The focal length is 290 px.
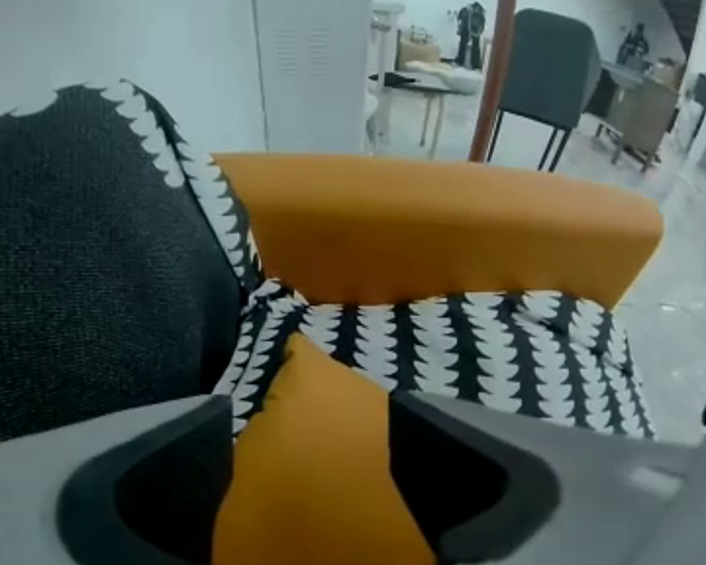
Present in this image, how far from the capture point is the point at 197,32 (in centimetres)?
31.7

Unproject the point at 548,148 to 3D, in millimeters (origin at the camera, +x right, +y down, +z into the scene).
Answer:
(992, -642, 1281)

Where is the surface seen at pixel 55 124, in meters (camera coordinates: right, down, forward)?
(-0.186, -0.098, 0.116)

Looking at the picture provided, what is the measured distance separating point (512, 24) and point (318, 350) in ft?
1.913

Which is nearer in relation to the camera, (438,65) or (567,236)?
(567,236)

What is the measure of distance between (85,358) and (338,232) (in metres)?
0.240

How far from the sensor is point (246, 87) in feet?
1.788

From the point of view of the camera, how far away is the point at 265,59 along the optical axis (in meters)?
0.582

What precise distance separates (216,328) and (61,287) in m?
0.150

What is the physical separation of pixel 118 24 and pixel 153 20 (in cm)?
7.0

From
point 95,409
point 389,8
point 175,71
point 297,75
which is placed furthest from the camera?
point 389,8

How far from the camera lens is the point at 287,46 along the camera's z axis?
22.06 inches

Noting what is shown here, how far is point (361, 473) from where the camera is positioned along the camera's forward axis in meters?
0.142

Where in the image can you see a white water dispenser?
(316, 53)

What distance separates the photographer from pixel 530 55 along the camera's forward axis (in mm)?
895

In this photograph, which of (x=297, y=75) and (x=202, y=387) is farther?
(x=297, y=75)

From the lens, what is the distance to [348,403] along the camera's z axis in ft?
0.578

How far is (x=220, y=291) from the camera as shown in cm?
26.6
